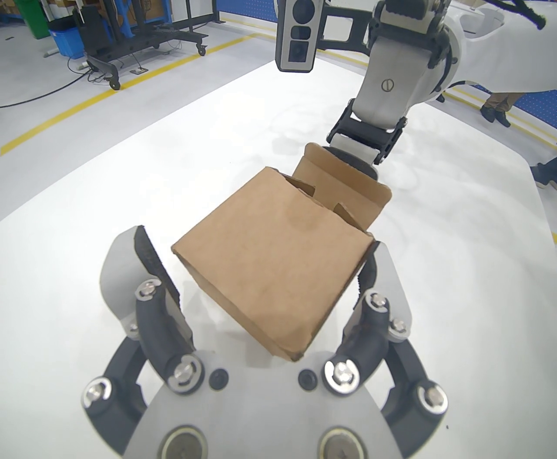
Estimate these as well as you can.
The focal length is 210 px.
At what distance from the camera does pixel (215, 54) appear? No need to be exact. Answer in a sentence. Answer: Pixel (215, 54) appears at a camera distance of 203 cm.
If I'm looking through this camera, how far away is pixel (228, 31)? No need to be exact. Answer in a sentence. Answer: In this image, the depth of pixel (228, 31) is roughly 254 cm.
Distance from camera to pixel (186, 250): does it exceed 20 cm? Return a boolean. Answer: false
